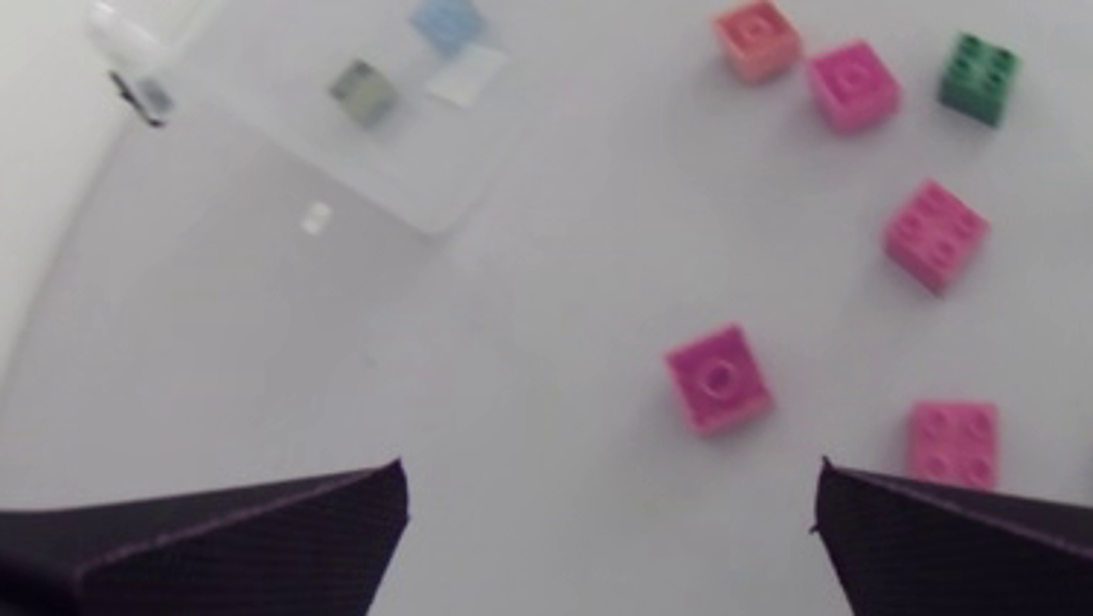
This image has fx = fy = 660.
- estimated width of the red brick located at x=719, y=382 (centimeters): 3.1
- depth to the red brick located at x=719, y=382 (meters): 0.238
